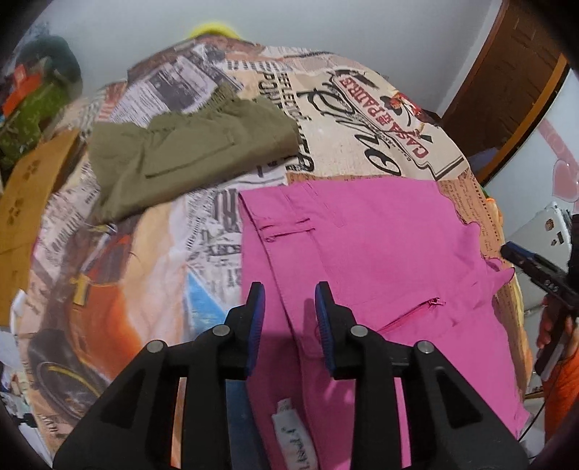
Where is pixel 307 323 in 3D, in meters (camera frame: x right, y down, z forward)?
(0.010, 0.056, 0.130)

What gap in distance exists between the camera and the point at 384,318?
0.479 feet

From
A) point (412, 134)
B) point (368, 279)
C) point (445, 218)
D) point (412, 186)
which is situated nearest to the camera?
point (368, 279)

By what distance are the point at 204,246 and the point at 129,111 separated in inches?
14.97

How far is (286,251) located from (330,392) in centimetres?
11.2

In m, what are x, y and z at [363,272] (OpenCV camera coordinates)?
(0.062, 0.034, 0.181)

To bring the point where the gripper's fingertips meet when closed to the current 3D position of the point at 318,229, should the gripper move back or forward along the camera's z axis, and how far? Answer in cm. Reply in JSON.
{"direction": "forward", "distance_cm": 7.0}

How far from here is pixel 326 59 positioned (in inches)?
17.53

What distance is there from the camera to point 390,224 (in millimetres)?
231

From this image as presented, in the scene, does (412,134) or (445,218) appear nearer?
(445,218)

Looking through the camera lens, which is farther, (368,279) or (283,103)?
(283,103)

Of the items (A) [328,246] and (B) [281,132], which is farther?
(B) [281,132]

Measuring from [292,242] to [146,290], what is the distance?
0.136 m

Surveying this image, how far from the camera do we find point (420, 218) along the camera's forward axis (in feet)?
0.824

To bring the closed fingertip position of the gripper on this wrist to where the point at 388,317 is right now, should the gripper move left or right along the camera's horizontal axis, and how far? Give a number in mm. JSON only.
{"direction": "right", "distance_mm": 73}

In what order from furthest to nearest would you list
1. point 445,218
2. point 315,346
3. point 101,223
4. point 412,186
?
point 412,186
point 445,218
point 101,223
point 315,346

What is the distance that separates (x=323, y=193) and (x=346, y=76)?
1.244 ft

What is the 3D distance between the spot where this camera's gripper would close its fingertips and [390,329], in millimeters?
83

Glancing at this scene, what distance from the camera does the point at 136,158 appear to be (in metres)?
0.245

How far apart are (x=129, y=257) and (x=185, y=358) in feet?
0.642

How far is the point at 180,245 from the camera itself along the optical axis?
0.652ft

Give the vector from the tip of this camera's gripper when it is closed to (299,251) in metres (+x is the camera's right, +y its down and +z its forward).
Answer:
(0.007, -0.020, 0.051)

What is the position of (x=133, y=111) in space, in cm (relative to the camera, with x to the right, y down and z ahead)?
(-31.7, -24.5, 31.4)

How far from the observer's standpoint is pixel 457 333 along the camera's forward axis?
145mm

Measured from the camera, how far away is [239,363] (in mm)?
63

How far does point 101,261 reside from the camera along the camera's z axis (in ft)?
0.623

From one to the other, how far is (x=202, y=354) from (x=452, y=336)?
7.85 inches
